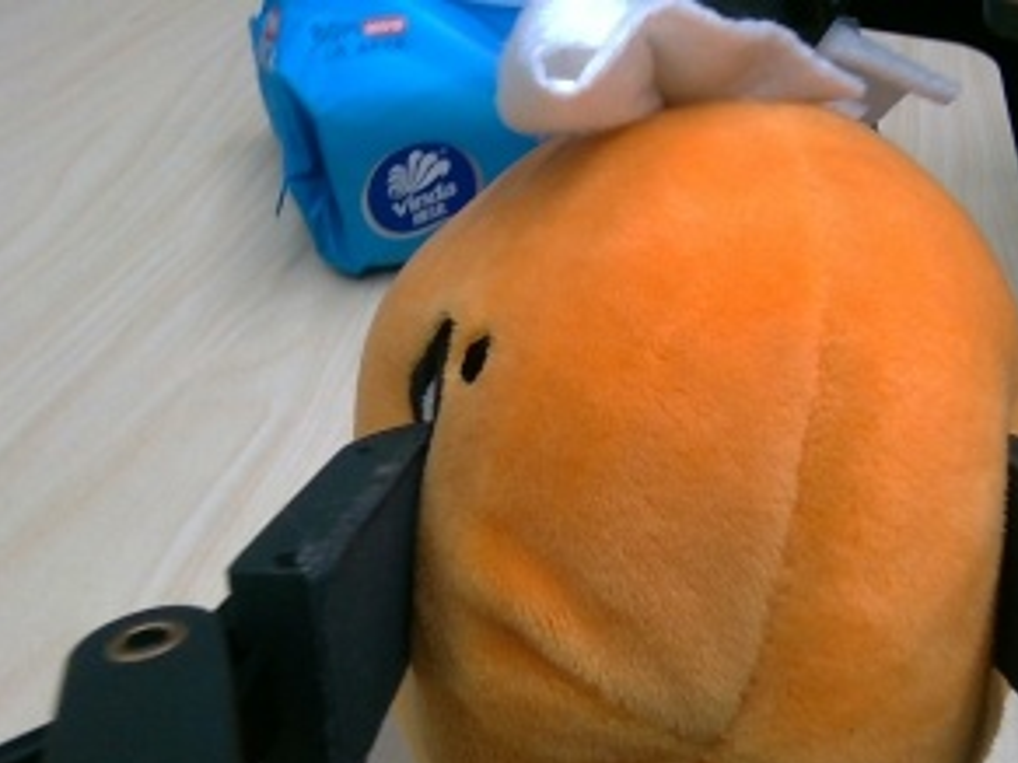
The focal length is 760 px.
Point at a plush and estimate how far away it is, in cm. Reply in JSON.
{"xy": [697, 341], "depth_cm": 6.9}
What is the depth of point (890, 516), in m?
0.068
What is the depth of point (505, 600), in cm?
7.1
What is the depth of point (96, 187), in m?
0.281
